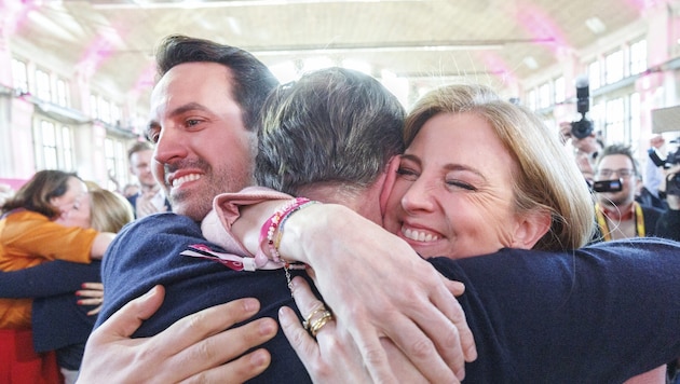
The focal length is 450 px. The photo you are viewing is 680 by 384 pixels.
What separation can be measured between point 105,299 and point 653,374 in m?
1.27

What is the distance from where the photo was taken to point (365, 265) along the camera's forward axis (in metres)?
0.62

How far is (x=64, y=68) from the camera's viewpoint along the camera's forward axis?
12133 millimetres

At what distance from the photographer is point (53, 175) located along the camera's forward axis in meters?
2.69

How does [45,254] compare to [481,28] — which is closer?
[45,254]

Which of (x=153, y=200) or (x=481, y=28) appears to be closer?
(x=153, y=200)

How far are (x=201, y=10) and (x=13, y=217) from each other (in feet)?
30.4

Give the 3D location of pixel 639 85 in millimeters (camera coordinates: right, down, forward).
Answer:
(6760, -2399, 10055)

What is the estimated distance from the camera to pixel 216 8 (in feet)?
33.8

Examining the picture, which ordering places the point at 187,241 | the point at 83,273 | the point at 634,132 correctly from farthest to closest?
1. the point at 634,132
2. the point at 83,273
3. the point at 187,241

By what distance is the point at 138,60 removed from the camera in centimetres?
1313

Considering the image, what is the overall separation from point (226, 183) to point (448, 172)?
77 cm

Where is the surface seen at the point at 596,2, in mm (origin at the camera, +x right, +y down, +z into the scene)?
(5385, -3980, 9359)

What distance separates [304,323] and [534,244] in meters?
0.66

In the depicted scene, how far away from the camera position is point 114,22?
10.7 metres

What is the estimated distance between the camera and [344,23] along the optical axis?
36.8ft

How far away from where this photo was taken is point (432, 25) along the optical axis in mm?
10875

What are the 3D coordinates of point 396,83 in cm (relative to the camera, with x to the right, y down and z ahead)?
(14, -27, 113)

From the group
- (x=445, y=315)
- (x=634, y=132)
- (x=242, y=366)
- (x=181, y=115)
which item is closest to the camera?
(x=445, y=315)

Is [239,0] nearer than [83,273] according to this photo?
No

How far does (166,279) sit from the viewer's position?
0.84 metres

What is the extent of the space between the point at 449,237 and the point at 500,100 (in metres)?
0.37

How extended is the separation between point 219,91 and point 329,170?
74 centimetres
